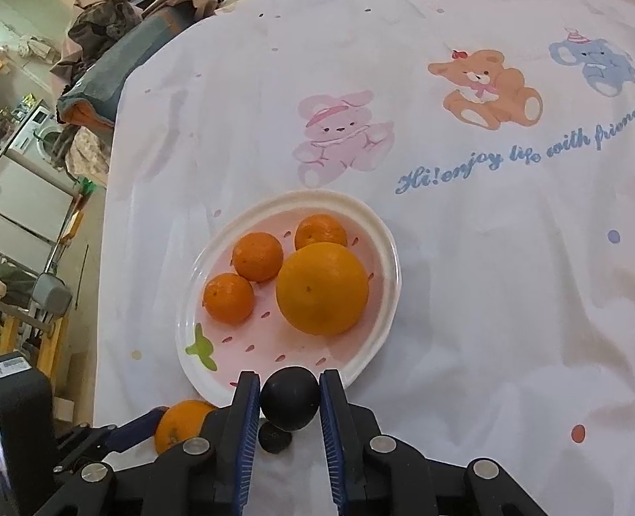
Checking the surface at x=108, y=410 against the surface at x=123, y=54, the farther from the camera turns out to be the surface at x=123, y=54.
